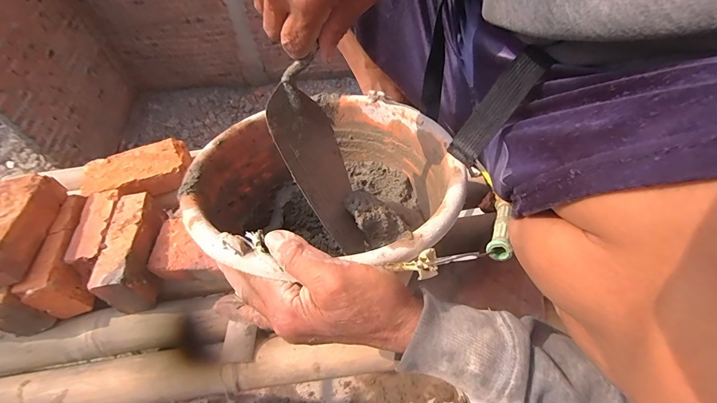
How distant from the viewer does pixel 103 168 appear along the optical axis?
53.2cm

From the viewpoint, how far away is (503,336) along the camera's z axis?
23.4 centimetres

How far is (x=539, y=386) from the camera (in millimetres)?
216

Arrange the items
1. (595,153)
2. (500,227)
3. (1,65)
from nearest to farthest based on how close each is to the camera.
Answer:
(595,153) → (500,227) → (1,65)

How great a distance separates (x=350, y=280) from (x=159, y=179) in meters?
0.449

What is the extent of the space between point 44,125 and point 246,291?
276.1 cm

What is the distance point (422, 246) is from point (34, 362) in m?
0.515

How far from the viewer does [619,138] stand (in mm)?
121

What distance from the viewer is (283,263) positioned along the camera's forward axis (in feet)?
0.762

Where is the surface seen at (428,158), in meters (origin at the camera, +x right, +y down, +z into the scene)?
(0.079, -0.048, 0.375)

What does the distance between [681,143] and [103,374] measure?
578 millimetres

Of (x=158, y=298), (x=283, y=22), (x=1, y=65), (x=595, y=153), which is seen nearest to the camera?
(x=595, y=153)

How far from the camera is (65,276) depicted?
16.13 inches

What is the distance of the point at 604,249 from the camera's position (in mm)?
130

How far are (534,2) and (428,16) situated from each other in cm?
21.5

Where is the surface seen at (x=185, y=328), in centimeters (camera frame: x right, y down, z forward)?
(-22.9, 16.7, 44.2)

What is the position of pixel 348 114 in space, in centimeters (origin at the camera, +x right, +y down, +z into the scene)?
(-1.3, -11.3, 43.6)

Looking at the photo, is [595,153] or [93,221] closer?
[595,153]

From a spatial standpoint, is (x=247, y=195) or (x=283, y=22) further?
(x=247, y=195)

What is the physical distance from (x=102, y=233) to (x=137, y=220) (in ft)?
0.142

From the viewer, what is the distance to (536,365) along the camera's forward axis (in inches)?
8.64

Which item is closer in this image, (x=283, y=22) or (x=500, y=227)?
(x=283, y=22)

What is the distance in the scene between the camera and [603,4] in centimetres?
15.5
